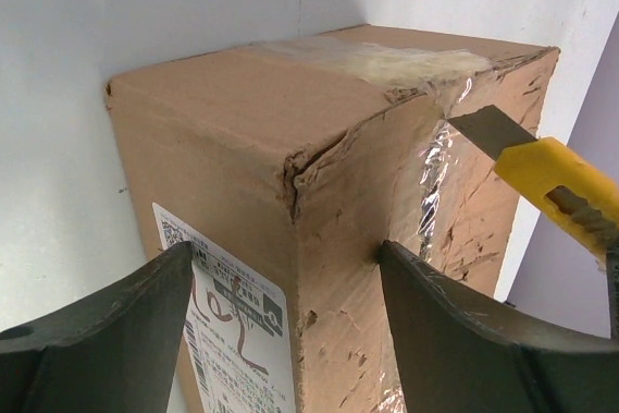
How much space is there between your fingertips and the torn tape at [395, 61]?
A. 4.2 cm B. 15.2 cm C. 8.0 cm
C
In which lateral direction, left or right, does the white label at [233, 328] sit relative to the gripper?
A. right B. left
B
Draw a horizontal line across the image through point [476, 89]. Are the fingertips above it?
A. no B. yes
A
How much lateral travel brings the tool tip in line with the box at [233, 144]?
1.2 cm left
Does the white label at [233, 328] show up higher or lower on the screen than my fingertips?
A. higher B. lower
B
